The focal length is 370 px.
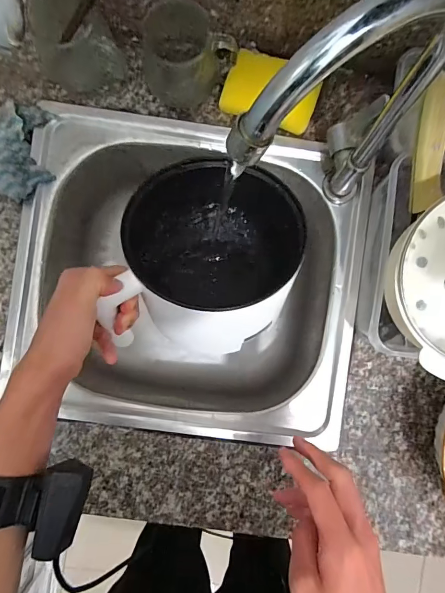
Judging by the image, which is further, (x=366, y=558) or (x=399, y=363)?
(x=399, y=363)

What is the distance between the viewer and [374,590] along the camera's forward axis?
0.246 meters

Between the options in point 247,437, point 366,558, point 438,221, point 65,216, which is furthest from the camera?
point 65,216

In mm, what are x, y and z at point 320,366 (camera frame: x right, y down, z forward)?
(119, 86, 451)

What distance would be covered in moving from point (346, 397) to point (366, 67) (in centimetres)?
39.0

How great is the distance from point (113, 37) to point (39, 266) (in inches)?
10.98

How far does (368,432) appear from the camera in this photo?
44.5 centimetres

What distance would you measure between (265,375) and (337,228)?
0.241 m

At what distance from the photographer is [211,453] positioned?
43.6cm

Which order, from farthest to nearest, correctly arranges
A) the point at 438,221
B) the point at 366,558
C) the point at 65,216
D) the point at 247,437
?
the point at 65,216, the point at 247,437, the point at 438,221, the point at 366,558

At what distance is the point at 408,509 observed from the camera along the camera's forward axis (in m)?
0.441

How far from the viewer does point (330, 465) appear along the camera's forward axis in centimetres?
29.7

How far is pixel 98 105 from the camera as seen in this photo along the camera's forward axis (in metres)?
0.465

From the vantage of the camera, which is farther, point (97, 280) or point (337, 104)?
point (337, 104)

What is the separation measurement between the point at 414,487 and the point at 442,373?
0.204m

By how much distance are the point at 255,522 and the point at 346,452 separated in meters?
0.138

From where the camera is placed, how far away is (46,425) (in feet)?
1.011

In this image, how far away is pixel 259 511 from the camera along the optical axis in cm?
43.4

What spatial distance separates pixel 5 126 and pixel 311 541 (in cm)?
51.7

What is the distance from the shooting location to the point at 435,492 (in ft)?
1.442

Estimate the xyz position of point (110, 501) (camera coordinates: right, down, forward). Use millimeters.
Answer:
(-133, 244, 427)

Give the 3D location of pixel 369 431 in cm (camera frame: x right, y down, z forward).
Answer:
(17.9, 16.5, 44.5)

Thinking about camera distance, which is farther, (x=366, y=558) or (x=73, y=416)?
(x=73, y=416)
